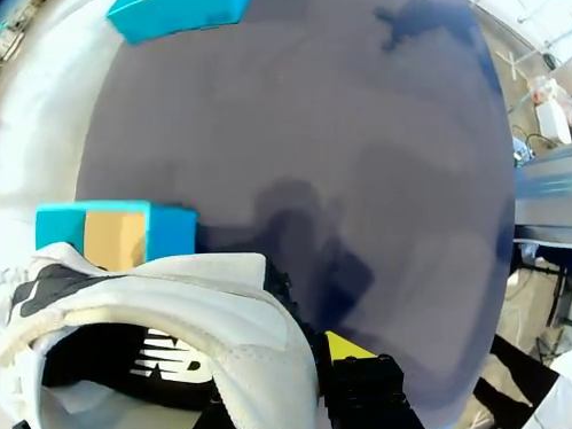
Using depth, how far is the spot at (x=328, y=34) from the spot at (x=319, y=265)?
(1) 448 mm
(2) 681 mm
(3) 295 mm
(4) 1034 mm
(1) 448 mm
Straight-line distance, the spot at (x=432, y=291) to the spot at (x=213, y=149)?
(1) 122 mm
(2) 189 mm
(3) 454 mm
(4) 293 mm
(3) 454 mm
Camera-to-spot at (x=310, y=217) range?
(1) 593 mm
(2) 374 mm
(2) 374 mm
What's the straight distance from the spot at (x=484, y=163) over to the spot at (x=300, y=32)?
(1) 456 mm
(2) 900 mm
(1) 456 mm
